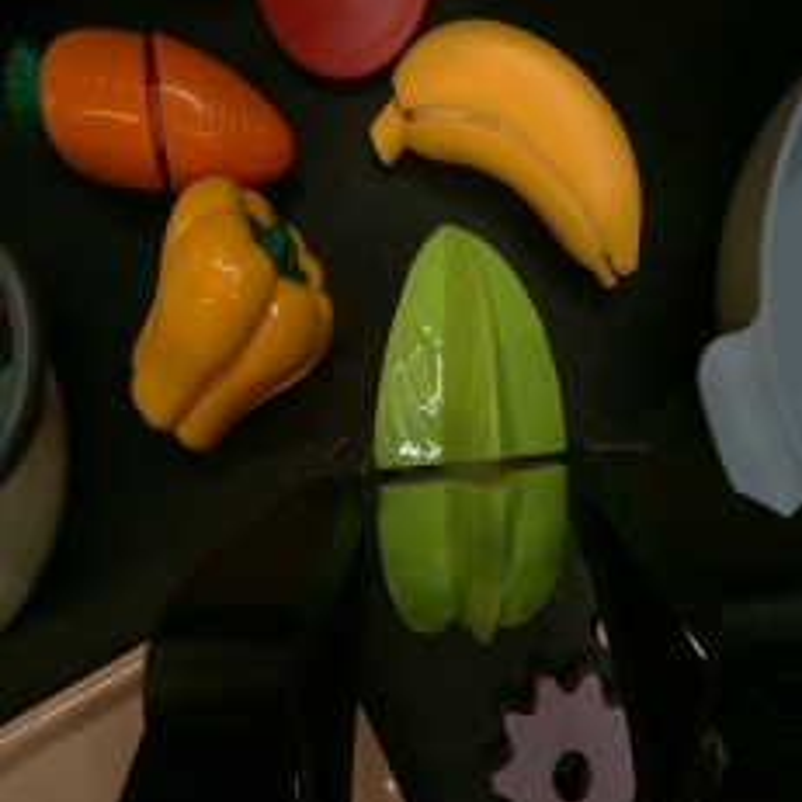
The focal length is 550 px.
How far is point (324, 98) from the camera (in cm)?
18.5
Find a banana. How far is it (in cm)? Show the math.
Position in the image: (498, 98)
Endpoints: (401, 66), (641, 199)
Size in pixels = √((641 - 401)² + (199 - 66)²) = 274 px
True size ≈ 7.9 cm
Distance = focal length · true size / size in pixels = 550 · 7.9 / 274 = 15.9 cm
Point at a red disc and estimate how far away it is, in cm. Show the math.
Position in the image: (348, 26)
Endpoints: (262, 8), (425, 8)
Size in pixels = 425 - 262 = 163 px
True size ≈ 5.3 cm
Distance = focal length · true size / size in pixels = 550 · 5.3 / 163 = 17.9 cm
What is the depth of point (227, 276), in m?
0.135
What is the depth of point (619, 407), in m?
0.187
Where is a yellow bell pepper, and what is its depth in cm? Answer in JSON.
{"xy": [241, 314], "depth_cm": 13.8}
